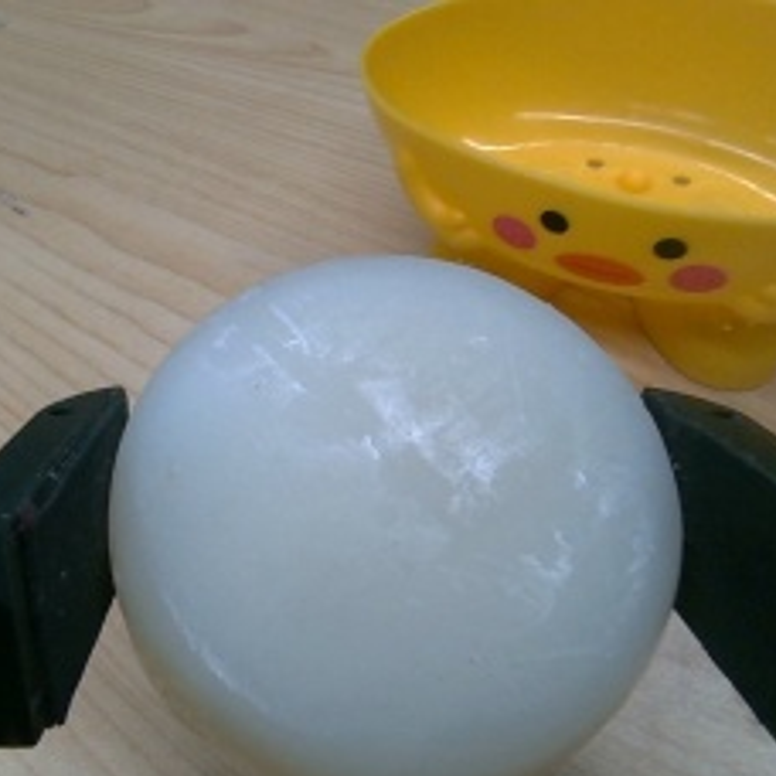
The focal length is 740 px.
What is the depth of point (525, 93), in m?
0.184
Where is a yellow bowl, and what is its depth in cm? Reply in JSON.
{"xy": [702, 158], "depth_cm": 17.6}
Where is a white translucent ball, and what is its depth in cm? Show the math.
Position in the image: (396, 512)
Opposite edges: (114, 534), (679, 534)
Size in pixels = 679 − 114 = 565 px
Real size ≈ 6.3 cm
Depth = focal length × real size / size in pixels = 740 × 6.3 / 565 = 8.3 cm
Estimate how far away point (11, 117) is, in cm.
26.6
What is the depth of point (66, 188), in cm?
23.9
